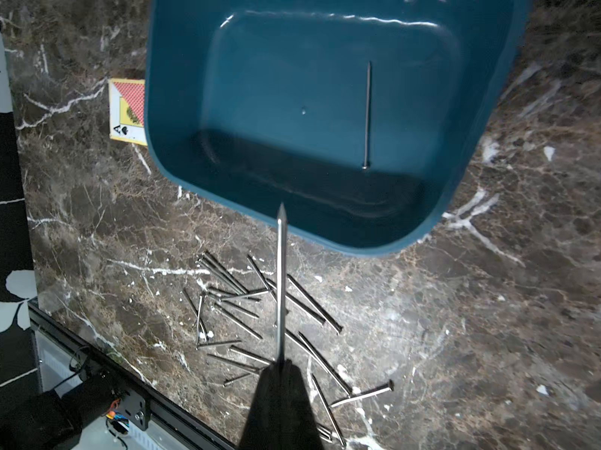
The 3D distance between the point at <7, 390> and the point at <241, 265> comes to 28.4 in.
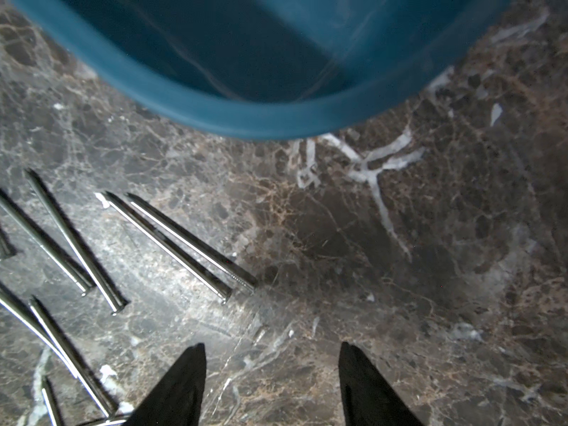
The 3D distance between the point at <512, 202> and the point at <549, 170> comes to 0.8 in.
